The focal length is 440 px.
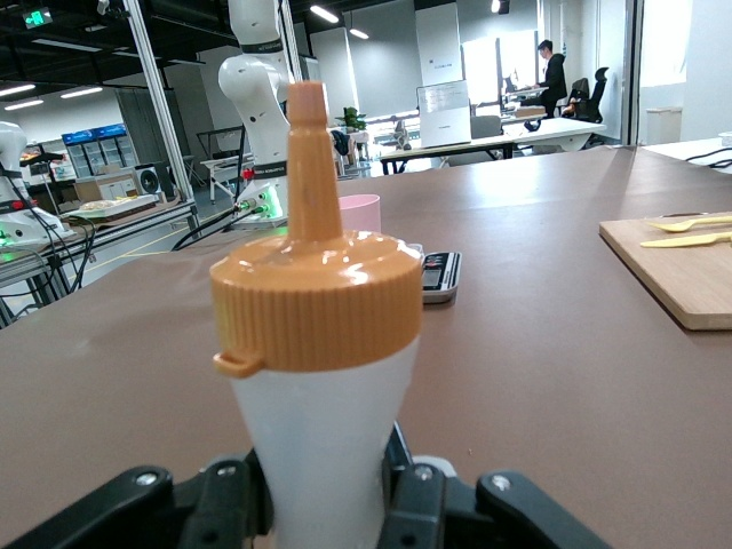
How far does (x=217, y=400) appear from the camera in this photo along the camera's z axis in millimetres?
388

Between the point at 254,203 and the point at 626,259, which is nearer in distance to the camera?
the point at 626,259

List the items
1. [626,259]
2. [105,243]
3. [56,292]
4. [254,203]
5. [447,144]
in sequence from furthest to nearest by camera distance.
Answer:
[447,144]
[105,243]
[56,292]
[254,203]
[626,259]

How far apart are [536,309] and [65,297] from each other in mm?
764

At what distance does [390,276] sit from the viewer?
0.090 meters

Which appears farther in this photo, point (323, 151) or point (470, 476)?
point (470, 476)

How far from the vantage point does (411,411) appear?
1.106ft

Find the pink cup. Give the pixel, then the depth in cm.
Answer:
[363, 212], 51.5 cm

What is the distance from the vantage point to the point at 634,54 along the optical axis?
54.46 inches

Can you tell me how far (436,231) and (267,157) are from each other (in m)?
0.512

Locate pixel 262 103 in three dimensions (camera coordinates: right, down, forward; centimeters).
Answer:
(-24.9, -40.5, 103.1)

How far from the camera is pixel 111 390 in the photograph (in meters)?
0.434

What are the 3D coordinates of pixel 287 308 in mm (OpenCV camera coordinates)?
(-15, 6, 84)

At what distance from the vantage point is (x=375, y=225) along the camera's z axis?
53.6 centimetres

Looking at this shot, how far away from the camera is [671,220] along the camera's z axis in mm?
626

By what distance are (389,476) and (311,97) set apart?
0.102 metres

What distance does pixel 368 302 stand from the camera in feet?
0.286

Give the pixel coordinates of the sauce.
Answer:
[317,379]

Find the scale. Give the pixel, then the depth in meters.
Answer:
(439,276), 0.545 meters

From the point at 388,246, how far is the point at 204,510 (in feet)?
0.230
